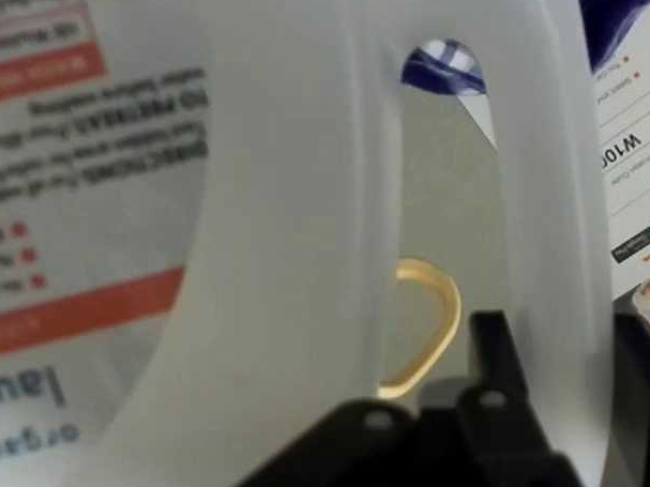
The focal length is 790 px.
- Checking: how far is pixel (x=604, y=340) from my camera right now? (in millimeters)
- Approximately 148mm.
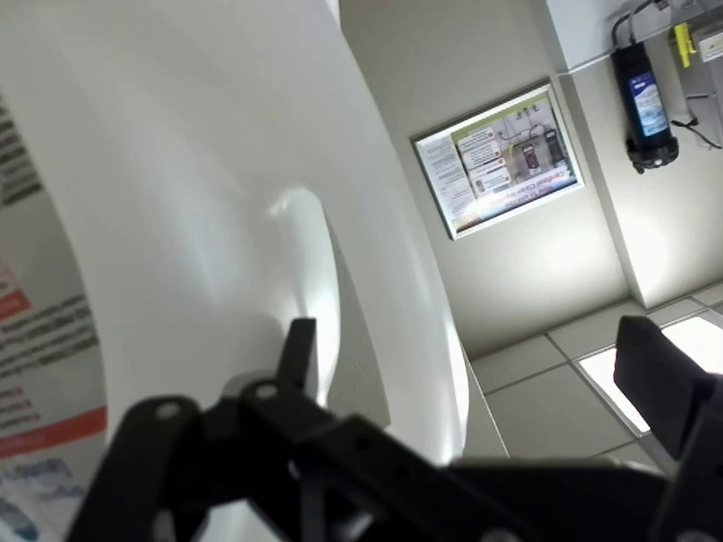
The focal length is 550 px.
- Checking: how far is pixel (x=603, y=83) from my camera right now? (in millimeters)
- Approximately 2274mm.
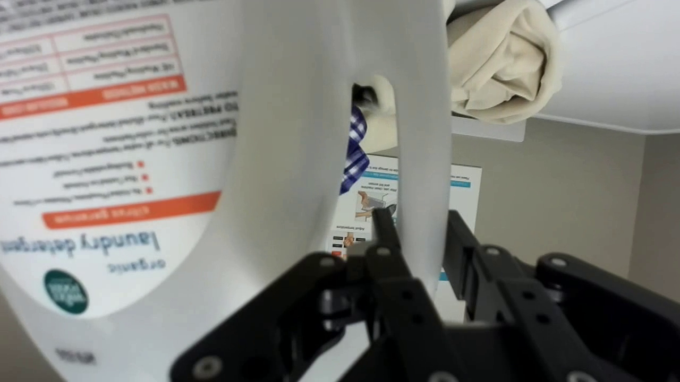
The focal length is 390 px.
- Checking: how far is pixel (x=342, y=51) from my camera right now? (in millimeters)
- Approximately 149mm.
